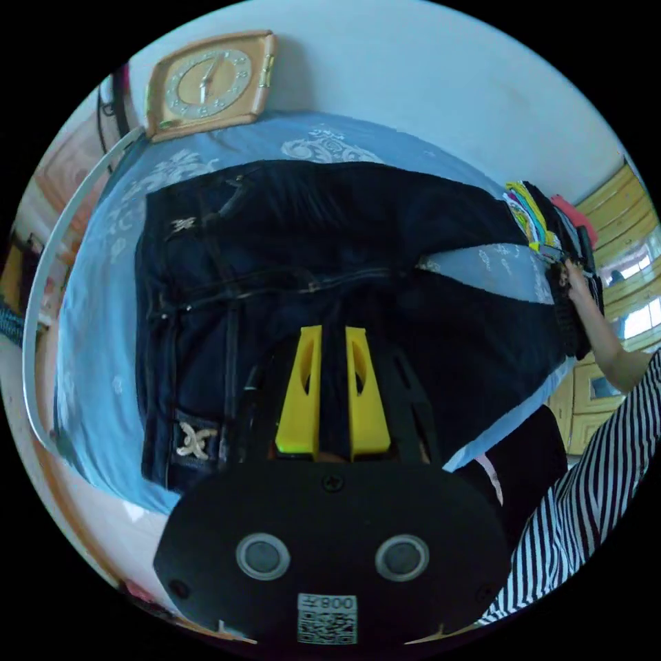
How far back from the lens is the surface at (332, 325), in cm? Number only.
24.5
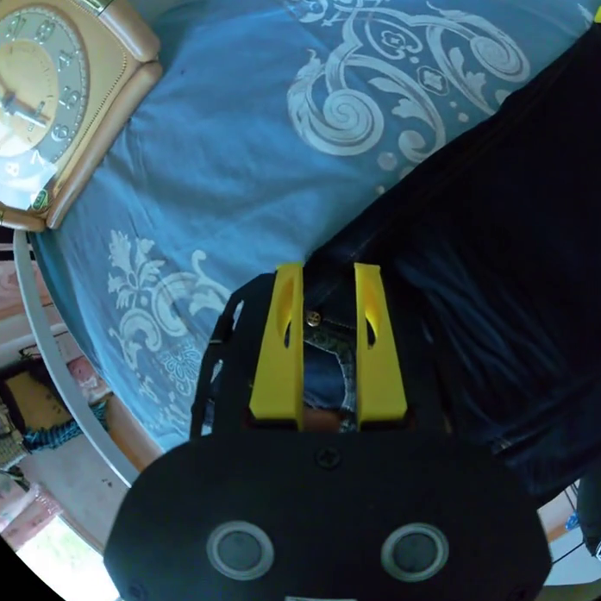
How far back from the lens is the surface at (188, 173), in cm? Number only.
23.3
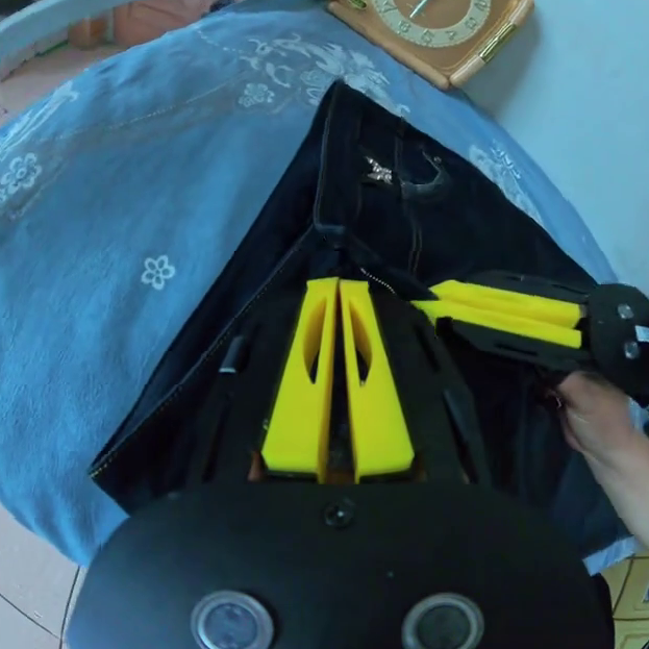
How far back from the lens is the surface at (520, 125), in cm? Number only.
63.7
